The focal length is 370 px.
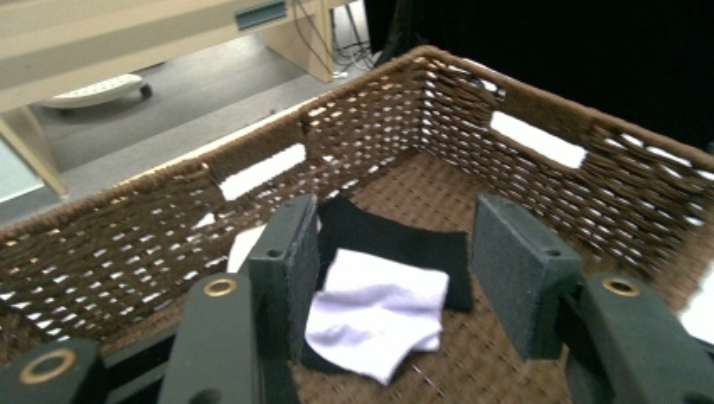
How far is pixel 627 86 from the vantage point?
100.5 centimetres

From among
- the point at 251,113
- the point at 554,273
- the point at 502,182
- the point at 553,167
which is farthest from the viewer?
the point at 251,113

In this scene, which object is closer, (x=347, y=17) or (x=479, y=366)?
(x=479, y=366)

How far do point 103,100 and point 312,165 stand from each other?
1.710 metres

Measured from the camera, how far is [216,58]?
1.992 m

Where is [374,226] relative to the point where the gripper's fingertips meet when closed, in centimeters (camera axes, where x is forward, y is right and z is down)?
(18.9, 0.4, 1.3)

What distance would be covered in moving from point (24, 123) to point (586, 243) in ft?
5.906

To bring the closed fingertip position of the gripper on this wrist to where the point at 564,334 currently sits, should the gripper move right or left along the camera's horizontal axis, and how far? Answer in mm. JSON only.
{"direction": "right", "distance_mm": 30}

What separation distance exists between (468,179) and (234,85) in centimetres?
166.3

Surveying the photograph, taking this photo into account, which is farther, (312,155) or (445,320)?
(312,155)

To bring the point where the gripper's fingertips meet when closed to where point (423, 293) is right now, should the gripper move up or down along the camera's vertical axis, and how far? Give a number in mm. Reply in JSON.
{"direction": "down", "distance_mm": 55}

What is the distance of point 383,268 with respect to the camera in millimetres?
260

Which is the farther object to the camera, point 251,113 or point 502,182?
point 251,113

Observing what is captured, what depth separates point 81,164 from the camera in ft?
4.652

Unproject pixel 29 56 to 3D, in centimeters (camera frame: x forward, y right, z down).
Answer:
(104.8, -94.6, -42.1)

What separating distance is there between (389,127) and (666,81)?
973mm

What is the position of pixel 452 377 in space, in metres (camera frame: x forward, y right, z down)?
(0.251, 0.065, 0.121)

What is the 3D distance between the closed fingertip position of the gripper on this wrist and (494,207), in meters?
0.033

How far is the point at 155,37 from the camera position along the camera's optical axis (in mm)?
1212

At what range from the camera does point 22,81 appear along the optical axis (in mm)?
1069

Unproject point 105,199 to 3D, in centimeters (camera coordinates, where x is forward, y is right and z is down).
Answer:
(22.5, -15.6, -0.2)

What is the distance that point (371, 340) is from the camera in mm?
248

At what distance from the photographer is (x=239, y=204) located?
0.966 ft

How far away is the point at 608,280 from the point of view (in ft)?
0.220

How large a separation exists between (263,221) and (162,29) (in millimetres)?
1213

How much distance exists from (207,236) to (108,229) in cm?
6.8

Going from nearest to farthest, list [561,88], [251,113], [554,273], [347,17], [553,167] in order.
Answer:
[554,273]
[553,167]
[561,88]
[251,113]
[347,17]
